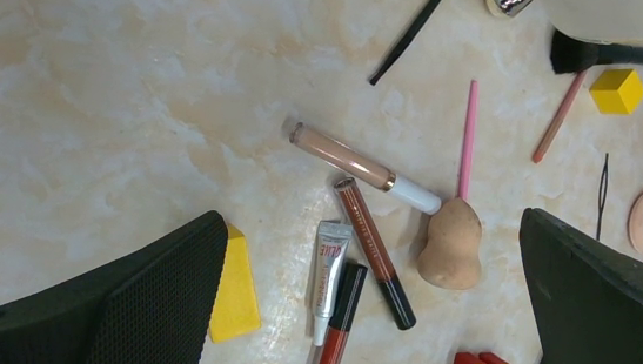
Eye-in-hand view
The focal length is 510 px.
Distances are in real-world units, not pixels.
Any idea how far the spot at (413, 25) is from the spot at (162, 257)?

23.6 cm

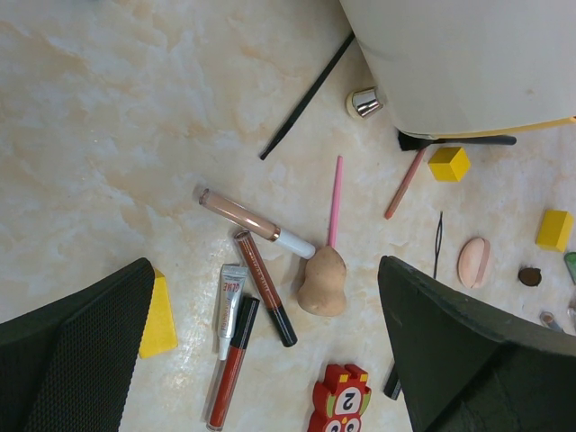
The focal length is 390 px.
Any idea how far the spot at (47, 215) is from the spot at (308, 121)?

20.2 cm

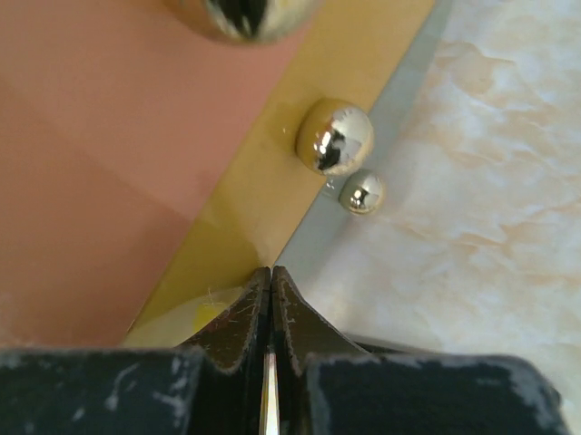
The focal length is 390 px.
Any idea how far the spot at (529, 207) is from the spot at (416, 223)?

6.1 cm

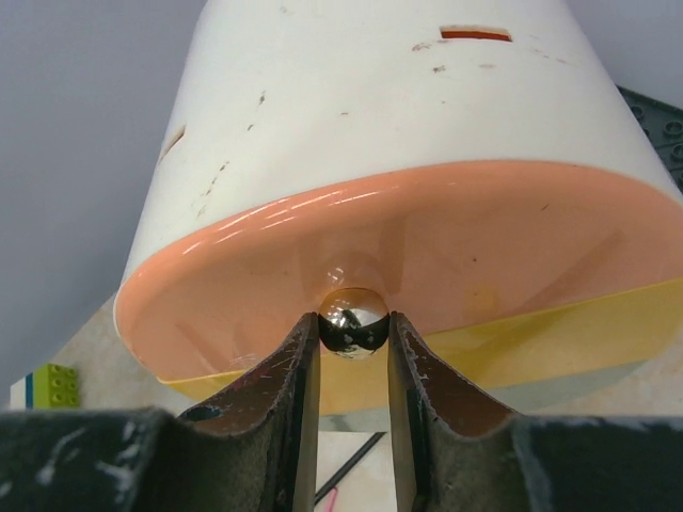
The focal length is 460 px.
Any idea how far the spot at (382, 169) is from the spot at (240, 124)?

5.4 cm

